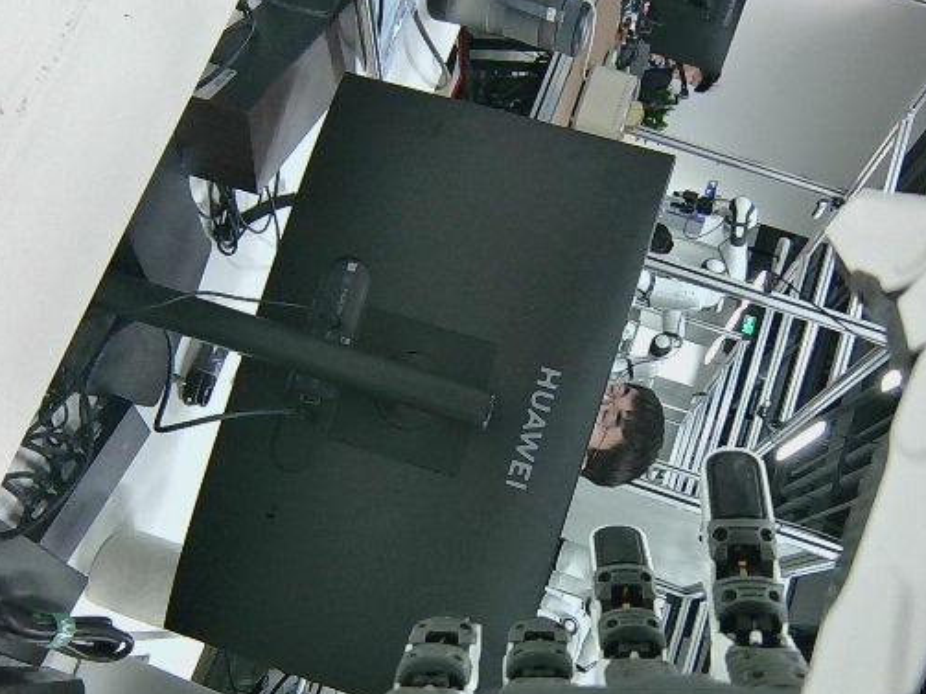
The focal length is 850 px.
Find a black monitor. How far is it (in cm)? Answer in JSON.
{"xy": [370, 518], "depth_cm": 73.6}
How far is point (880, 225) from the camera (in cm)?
11.1
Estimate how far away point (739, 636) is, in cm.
19.0
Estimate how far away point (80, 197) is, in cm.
52.0
